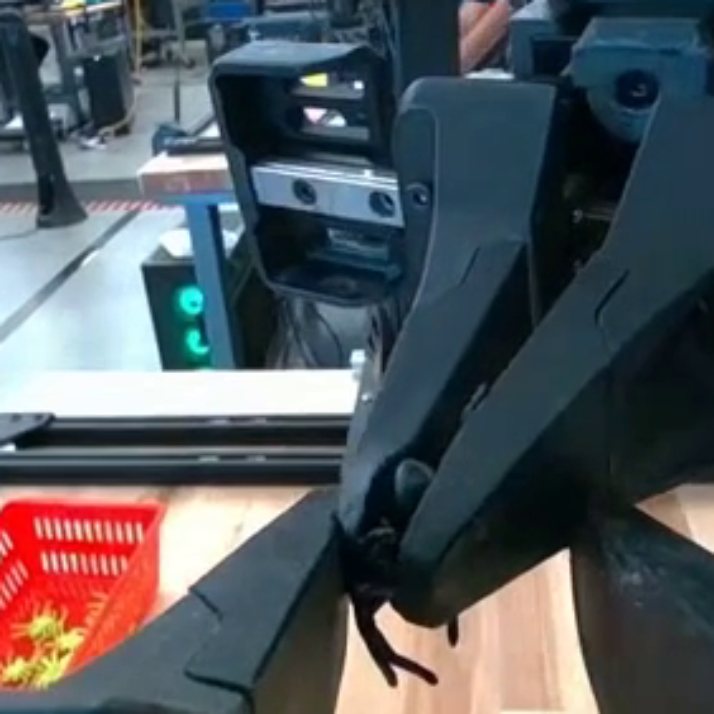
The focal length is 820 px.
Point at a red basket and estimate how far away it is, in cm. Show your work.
Pixel: (64, 555)
Endpoints: (8, 505), (8, 657)
Apparent size = 657 - 505 = 152 px
Physical size ~ 9.6 cm
Distance from the camera = focal length * physical size / apparent size = 820 * 9.6 / 152 = 51.8 cm
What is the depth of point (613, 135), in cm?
13.6
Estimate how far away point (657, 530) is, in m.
0.09
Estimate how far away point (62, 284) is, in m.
3.46
